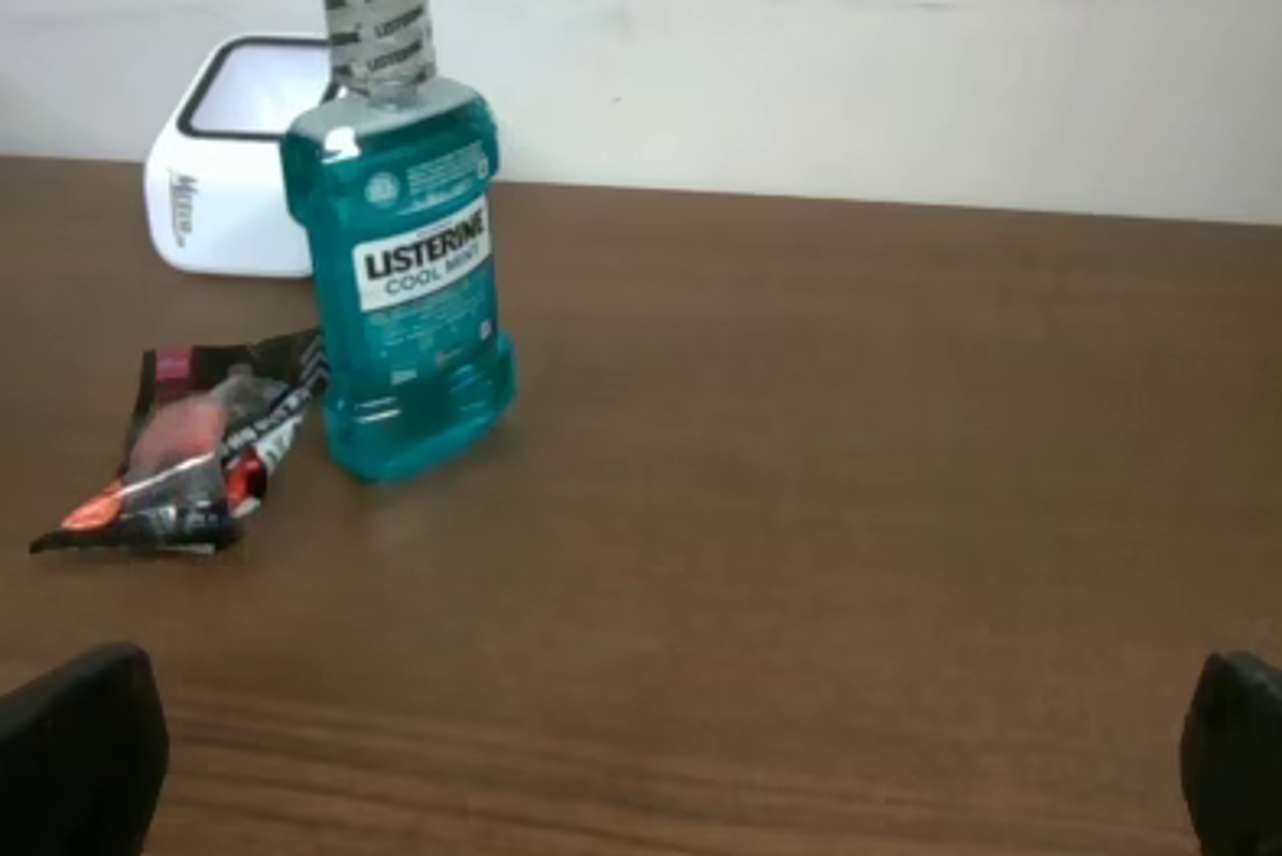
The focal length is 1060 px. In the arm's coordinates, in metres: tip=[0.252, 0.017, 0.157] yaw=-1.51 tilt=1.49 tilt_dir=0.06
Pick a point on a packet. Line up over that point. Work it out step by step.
Packet: pixel (226, 398)
Going straight down, the gripper lands: below the picture
Gap right in the picture ≈ -0.159 m
Gap up in the picture ≈ 0.251 m
Picture right, in the arm's axes = (cos(yaw), sin(yaw)) = (cos(-1.51), sin(-1.51)) = (0.061, -0.998)
Picture up, in the arm's axes = (-sin(yaw), cos(yaw)) = (0.998, 0.061)
Move = gap right * picture right + gap up * picture up = -0.159 * (0.061, -0.998) + 0.251 * (0.998, 0.061) = (0.241, 0.174) m
Goal = tip + move = (0.252, 0.017) + (0.241, 0.174) = (0.493, 0.191) m
Length of the move = sqrt(0.241^2 + 0.174^2) = 0.297 m
Lined up before moving (within 0.02 m)? 0.297 >= 0.02, so no
